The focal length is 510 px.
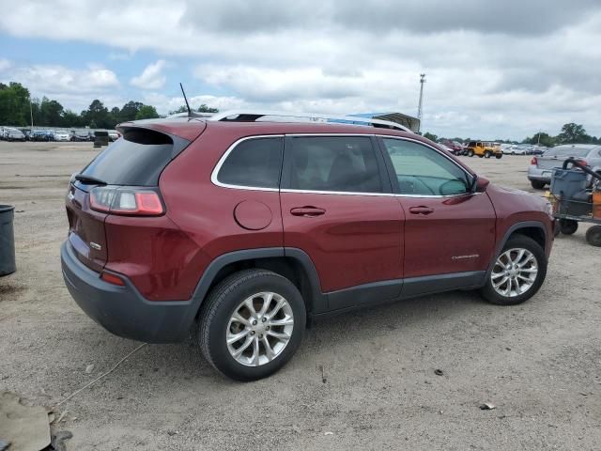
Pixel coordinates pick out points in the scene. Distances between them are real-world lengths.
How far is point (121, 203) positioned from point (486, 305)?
3.63 m

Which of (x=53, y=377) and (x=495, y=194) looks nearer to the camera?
(x=53, y=377)

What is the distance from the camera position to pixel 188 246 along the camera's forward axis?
312 centimetres

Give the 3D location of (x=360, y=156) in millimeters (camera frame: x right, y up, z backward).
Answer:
(466, 540, -4023)

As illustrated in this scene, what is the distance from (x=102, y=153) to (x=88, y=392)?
169 centimetres

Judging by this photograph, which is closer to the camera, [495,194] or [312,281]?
[312,281]

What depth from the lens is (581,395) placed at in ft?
11.2

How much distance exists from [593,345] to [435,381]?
61.9 inches

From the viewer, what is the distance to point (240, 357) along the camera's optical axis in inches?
136

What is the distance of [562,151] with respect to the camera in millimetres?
14977

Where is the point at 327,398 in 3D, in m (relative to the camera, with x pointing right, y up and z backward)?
(0.17, -1.13, -3.36)

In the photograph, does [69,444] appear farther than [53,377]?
No

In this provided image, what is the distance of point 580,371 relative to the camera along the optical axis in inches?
147

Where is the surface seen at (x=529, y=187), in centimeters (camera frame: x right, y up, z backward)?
(803, 134, -1806)

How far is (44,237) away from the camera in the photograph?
7645 mm

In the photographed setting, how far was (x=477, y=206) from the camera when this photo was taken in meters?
4.57

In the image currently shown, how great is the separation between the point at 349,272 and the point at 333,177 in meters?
0.72

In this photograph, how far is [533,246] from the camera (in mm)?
5047

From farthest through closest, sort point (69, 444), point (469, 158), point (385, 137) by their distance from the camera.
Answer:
point (469, 158) > point (385, 137) > point (69, 444)

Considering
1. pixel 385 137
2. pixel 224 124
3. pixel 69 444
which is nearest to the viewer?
pixel 69 444

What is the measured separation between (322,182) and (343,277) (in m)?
0.72

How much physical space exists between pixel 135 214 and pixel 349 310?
70.1 inches

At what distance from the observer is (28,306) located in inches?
189
